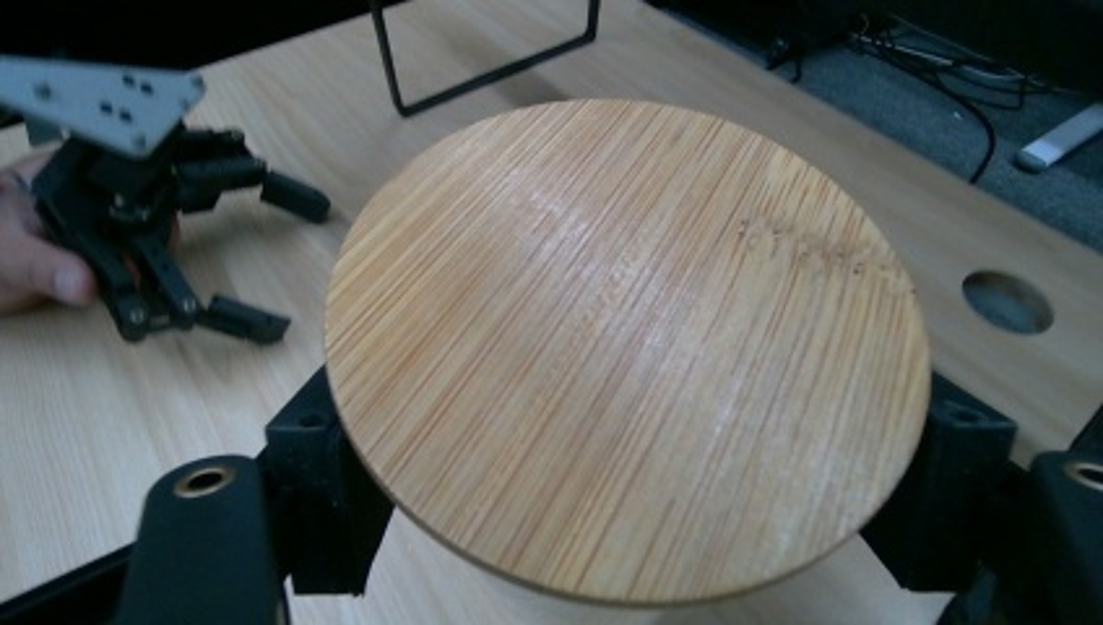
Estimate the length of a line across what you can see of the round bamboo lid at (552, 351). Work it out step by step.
True span ≈ 7.6 cm
Edges: (326, 351), (927, 351)
Apparent span = 927 - 326 = 601 px
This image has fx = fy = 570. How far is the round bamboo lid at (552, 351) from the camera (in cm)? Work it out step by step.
Depth = focal length * true span / apparent span = 570 * 7.6 / 601 = 7.2 cm
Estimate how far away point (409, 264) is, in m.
0.077
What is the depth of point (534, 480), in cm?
6.1
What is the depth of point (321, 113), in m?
0.475
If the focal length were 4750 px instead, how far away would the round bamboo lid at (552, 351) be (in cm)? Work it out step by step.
Depth = focal length * true span / apparent span = 4750 * 7.6 / 601 = 60.1 cm
